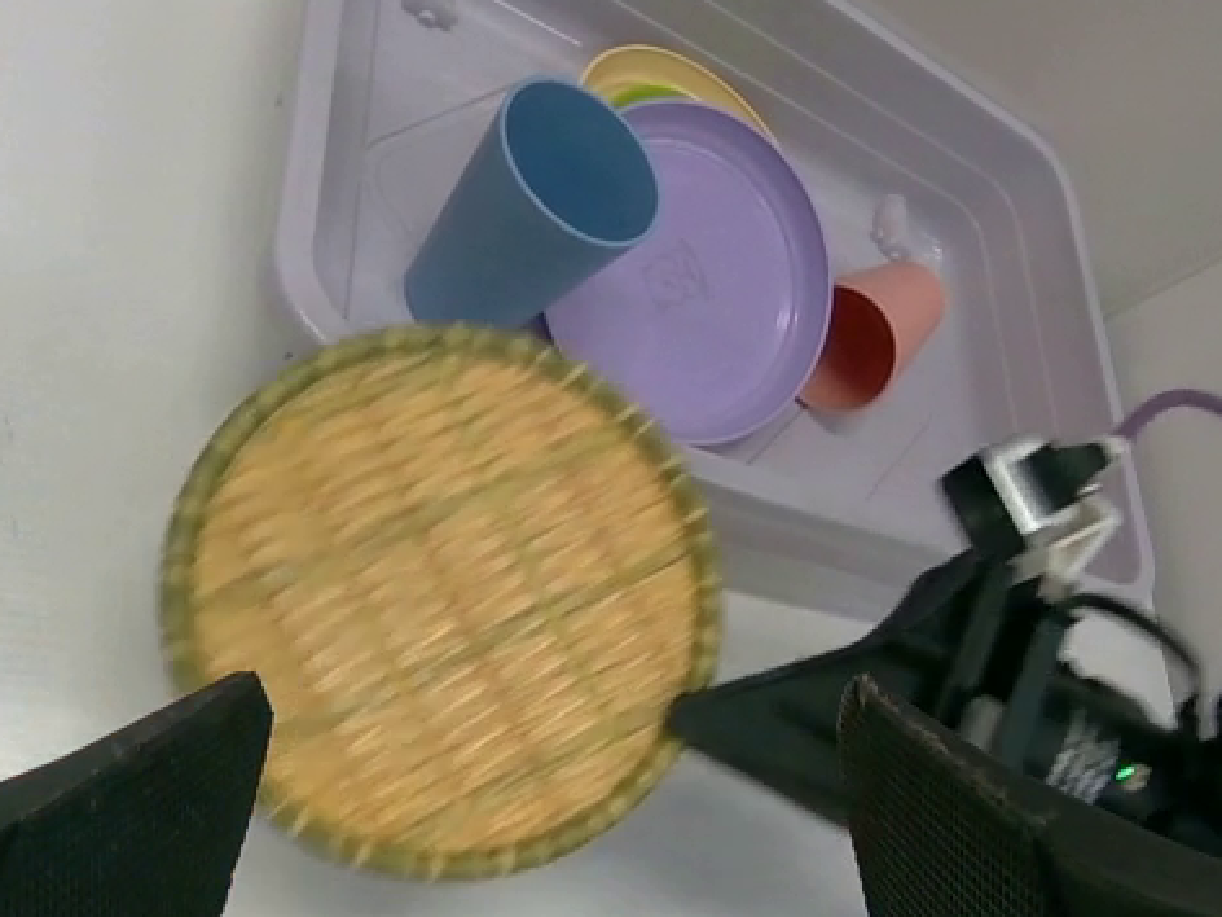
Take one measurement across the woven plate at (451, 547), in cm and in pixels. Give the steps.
Real size ≈ 17.0 cm
Edges: (288, 370), (606, 824)
Size in the image = √((606 − 288)² + (824 − 370)²) = 554 px
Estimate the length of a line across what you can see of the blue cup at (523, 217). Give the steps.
Real size ≈ 7.8 cm
Edges: (458, 180), (604, 264)
Size in the image = √((604 − 458)² + (264 − 180)²) = 168 px
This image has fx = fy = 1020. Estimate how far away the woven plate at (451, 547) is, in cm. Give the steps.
Depth = focal length × real size / size in the image = 1020 × 17.0 / 554 = 31.3 cm
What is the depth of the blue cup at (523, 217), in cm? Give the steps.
Depth = focal length × real size / size in the image = 1020 × 7.8 / 168 = 47.4 cm
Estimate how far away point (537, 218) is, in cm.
43.6
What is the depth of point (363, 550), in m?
0.32
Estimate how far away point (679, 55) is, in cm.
69.1
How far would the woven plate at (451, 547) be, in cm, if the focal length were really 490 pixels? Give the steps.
Depth = focal length × real size / size in the image = 490 × 17.0 / 554 = 15.0 cm
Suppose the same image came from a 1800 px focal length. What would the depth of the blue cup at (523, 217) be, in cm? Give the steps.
Depth = focal length × real size / size in the image = 1800 × 7.8 / 168 = 83.6 cm
